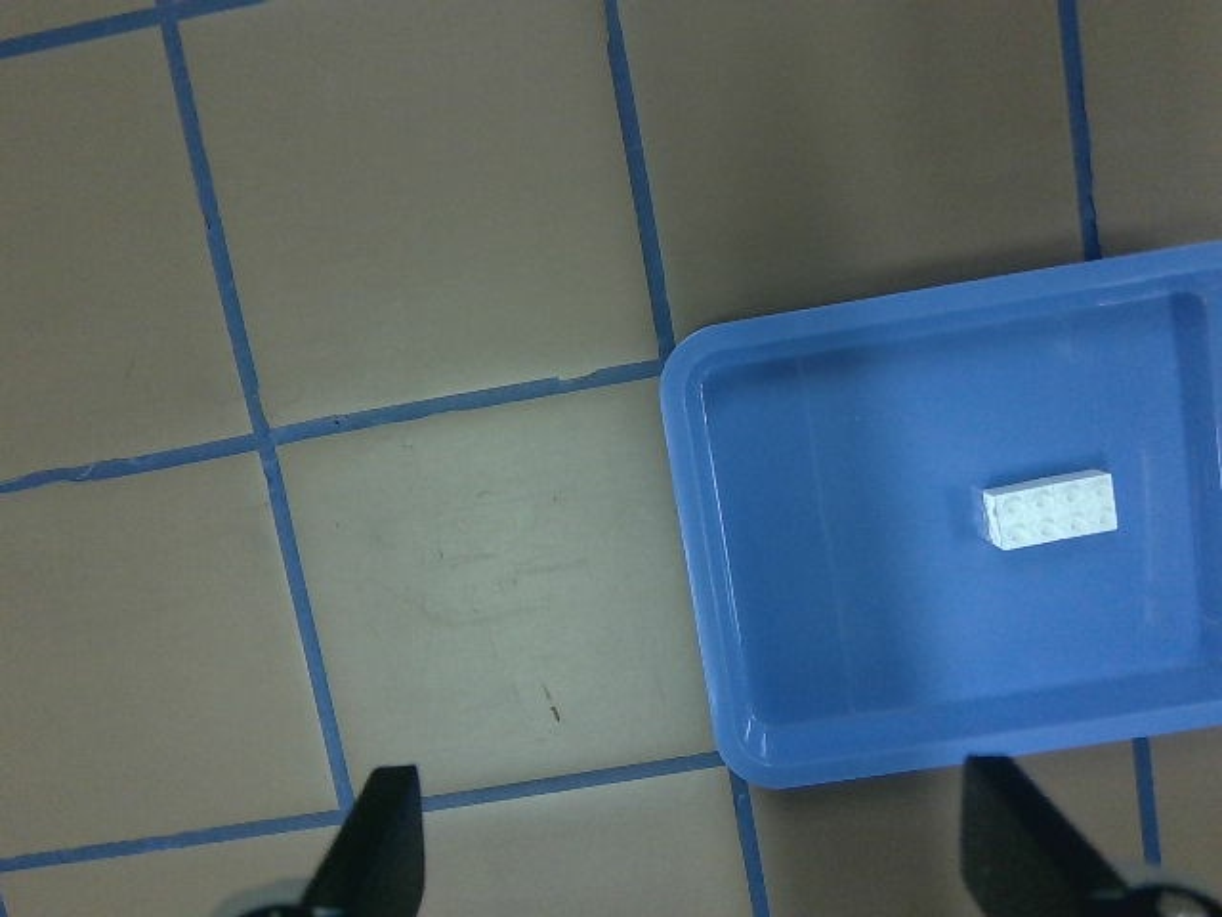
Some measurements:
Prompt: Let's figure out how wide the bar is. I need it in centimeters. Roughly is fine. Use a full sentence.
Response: From the image, the width of the bar is estimated at 4 cm.

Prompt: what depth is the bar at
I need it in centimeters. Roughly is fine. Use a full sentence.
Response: The camera sees the bar at a depth of 49 cm.

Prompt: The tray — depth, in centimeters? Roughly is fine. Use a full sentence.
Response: The range from the camera to the tray is 52 cm.

